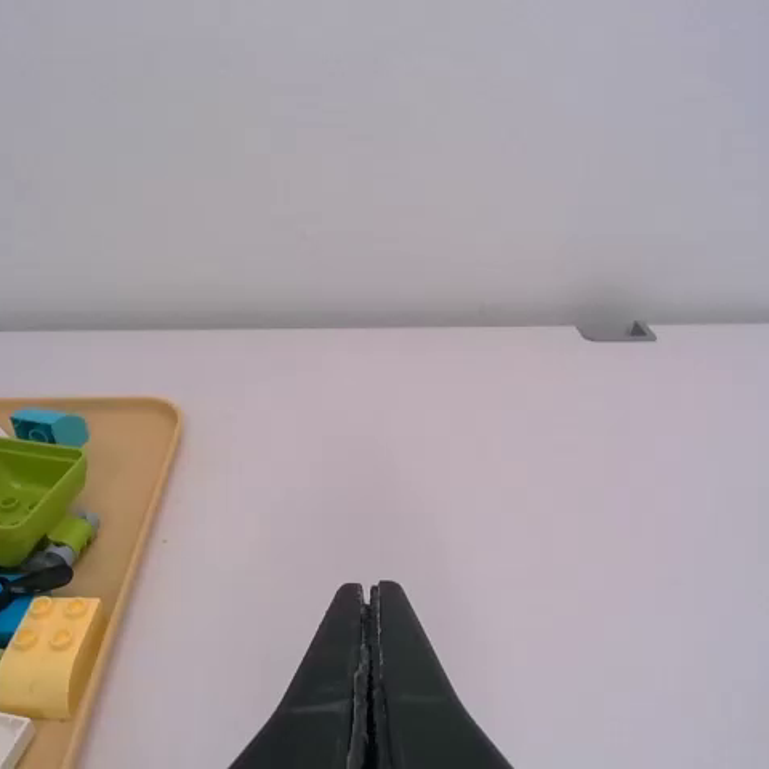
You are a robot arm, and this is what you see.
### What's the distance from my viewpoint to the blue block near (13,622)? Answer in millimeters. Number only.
281

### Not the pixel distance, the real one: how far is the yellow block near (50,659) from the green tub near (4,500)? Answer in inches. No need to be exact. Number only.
4

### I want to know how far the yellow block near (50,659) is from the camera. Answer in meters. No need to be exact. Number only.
0.27

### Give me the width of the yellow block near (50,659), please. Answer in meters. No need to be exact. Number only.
0.04

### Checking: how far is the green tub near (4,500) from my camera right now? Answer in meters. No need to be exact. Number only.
0.34

